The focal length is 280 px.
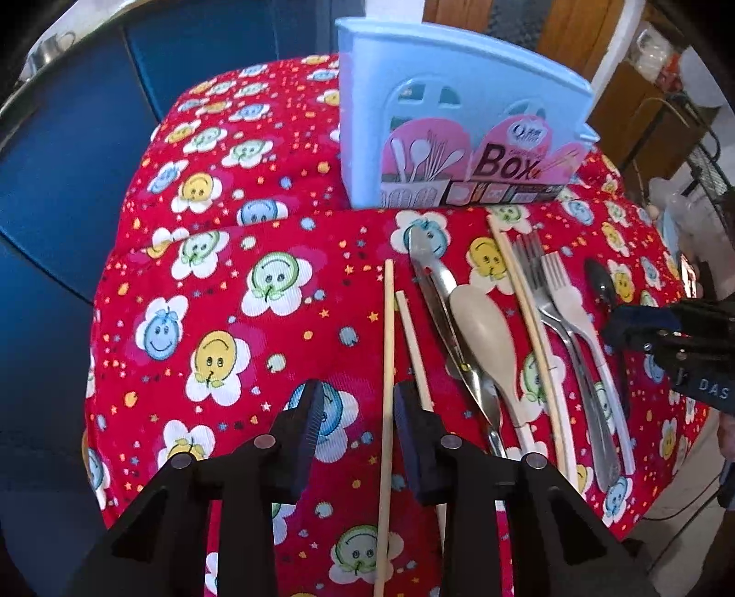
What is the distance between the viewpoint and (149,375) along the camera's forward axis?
0.407ft

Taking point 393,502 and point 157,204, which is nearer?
point 393,502

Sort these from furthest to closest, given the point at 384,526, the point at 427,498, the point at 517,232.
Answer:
1. the point at 517,232
2. the point at 384,526
3. the point at 427,498

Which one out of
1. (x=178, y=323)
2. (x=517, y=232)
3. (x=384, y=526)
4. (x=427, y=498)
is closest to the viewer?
(x=427, y=498)

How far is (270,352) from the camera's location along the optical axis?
13.2cm

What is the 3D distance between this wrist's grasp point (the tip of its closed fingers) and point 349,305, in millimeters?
41

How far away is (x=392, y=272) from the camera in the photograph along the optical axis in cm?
14.6

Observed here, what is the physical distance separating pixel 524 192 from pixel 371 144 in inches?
4.89

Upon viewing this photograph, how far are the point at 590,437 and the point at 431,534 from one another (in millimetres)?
108

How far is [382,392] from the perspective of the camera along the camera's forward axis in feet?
0.422

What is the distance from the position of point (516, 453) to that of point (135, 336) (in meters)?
0.221

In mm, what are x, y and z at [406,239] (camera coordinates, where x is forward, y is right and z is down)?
(158, 26, -43)

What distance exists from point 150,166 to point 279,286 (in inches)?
7.59

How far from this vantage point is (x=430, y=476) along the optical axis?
0.215ft

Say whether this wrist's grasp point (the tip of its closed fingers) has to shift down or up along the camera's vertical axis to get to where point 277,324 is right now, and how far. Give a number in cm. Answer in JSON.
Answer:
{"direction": "up", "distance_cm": 3.0}

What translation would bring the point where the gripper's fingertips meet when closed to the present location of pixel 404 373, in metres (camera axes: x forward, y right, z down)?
(0.002, 0.021, -0.007)

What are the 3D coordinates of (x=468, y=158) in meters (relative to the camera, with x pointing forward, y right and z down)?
(0.135, 0.061, -0.089)

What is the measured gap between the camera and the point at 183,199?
16.8 cm

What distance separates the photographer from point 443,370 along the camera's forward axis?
0.134 metres

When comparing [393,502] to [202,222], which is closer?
[393,502]

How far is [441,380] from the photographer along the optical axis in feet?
0.433

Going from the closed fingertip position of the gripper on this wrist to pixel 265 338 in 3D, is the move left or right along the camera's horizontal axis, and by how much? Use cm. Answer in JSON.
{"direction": "left", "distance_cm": 4.7}

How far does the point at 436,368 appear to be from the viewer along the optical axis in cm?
13.4

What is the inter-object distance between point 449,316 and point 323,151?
0.153 metres

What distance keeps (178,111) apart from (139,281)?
24.1 cm

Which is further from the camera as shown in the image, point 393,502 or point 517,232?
point 517,232

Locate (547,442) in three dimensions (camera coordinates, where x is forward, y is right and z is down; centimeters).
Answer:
(11.7, 10.0, 6.8)
